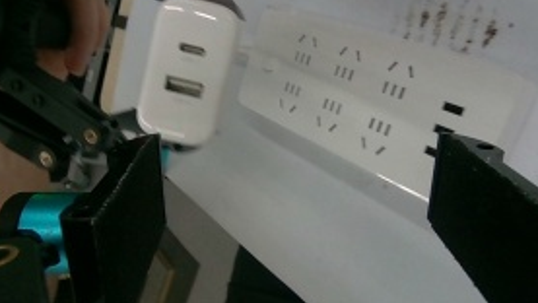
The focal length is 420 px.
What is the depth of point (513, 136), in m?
0.240
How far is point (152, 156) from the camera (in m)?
0.094
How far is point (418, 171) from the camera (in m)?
0.258
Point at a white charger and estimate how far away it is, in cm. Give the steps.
Location: (193, 47)
Edge pixels: (171, 143), (203, 0)
Span in pixels = √((203 - 171)² + (143 - 0)²) = 147 px
Actual span ≈ 5.5 cm
Depth = focal length × actual span / span in pixels = 420 × 5.5 / 147 = 15.7 cm
